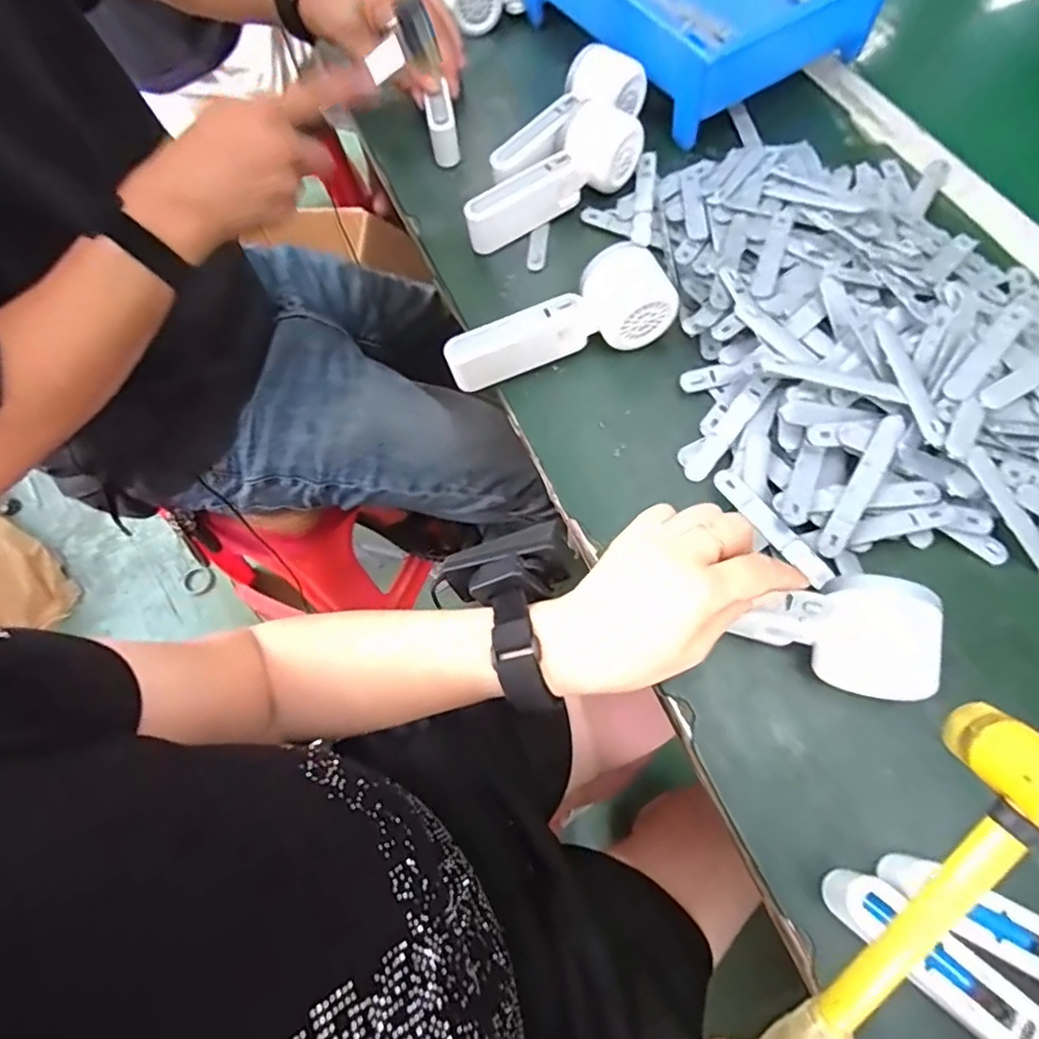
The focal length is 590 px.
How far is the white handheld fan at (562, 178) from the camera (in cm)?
49.8
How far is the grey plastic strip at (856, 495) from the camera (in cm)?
36.2
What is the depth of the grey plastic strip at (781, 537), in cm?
37.7
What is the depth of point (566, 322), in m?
0.408
